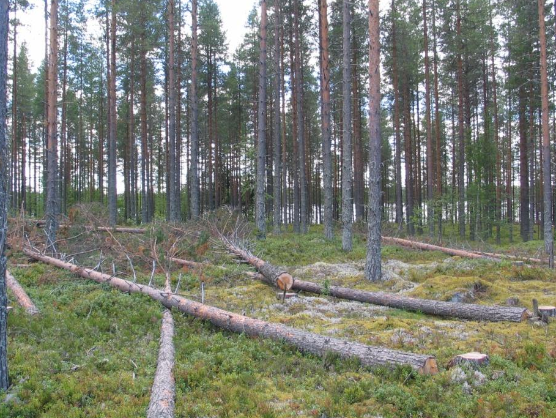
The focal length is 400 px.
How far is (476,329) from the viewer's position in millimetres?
7247

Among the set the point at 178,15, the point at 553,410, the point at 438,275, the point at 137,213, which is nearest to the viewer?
the point at 553,410

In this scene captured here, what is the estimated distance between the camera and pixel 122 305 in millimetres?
8193

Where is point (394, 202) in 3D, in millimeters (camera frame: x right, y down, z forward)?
(15764, -937, 54838)

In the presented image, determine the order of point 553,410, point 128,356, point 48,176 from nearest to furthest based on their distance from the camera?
point 553,410 < point 128,356 < point 48,176

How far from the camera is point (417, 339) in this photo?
264 inches

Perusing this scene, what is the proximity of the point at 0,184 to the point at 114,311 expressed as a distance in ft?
13.1

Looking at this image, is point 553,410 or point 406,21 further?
point 406,21

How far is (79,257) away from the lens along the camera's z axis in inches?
525

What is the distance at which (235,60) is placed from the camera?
3319 cm

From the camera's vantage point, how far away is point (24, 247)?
521 inches

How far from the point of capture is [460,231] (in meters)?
26.7

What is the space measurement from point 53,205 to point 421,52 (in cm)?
2255

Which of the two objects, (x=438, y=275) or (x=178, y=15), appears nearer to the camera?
(x=438, y=275)

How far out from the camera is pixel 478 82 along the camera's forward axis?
29.6 meters

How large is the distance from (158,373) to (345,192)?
1311cm

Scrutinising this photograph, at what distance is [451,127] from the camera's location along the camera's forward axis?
3530cm

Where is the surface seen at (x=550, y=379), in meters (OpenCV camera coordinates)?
(3.28, 2.05, 4.95)

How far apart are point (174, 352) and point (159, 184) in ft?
134

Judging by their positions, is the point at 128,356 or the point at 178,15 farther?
the point at 178,15

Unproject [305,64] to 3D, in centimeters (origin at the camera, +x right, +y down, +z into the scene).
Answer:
(194, -1028, 2828)

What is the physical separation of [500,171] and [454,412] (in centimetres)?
2989

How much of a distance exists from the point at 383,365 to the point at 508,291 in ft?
20.6
